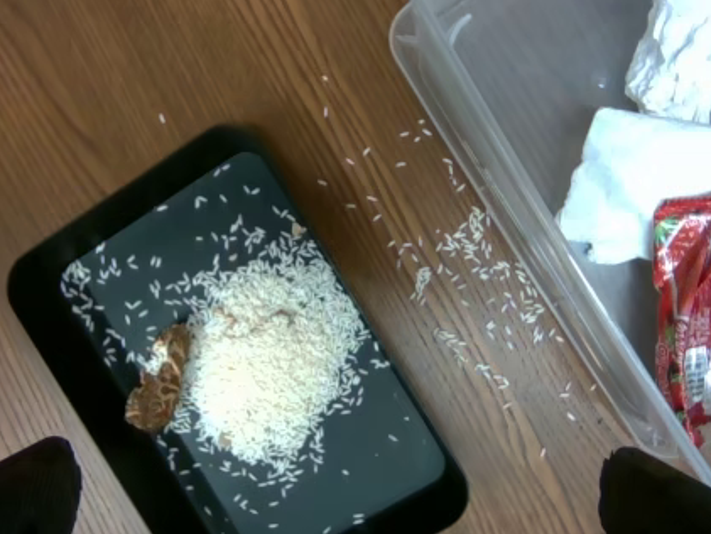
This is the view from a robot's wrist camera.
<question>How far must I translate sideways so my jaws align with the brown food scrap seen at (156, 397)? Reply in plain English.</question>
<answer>11.9 cm to the left, roughly.</answer>
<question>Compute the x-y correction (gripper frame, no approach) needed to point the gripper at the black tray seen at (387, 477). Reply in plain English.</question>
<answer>About 2.9 cm to the right and 20.5 cm down.</answer>
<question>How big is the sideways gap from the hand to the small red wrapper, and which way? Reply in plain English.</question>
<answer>Approximately 19.5 cm to the right.</answer>
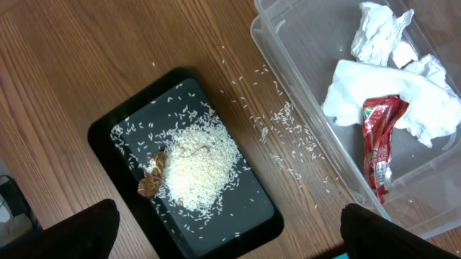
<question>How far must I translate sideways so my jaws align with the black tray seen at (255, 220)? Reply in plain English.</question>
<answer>3.7 cm to the right, roughly.</answer>
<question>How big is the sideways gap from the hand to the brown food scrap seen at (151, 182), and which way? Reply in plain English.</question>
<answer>Approximately 11.9 cm to the left.</answer>
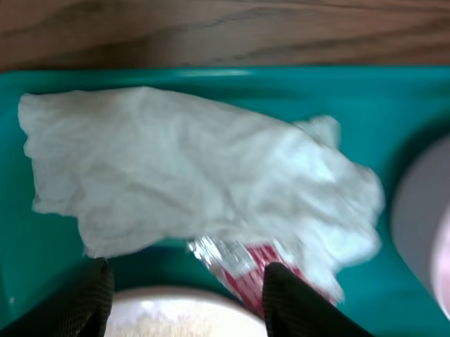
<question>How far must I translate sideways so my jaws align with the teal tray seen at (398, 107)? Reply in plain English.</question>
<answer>11.7 cm to the right, roughly.</answer>
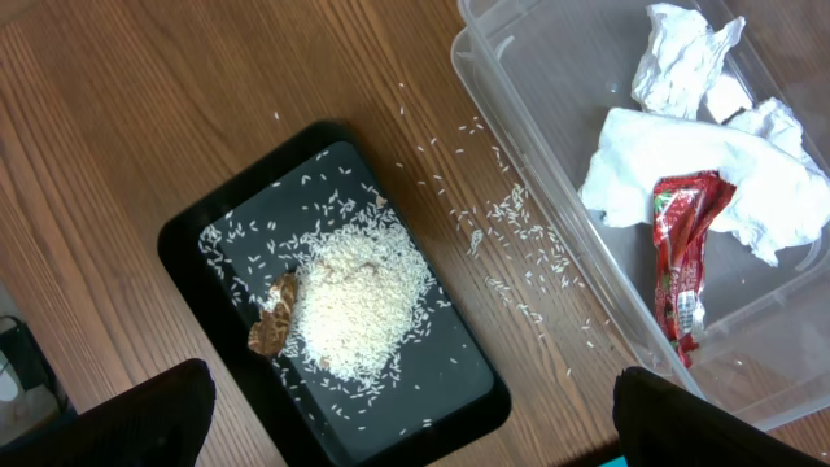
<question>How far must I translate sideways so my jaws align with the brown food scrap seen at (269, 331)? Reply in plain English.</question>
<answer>12.2 cm to the left, roughly.</answer>
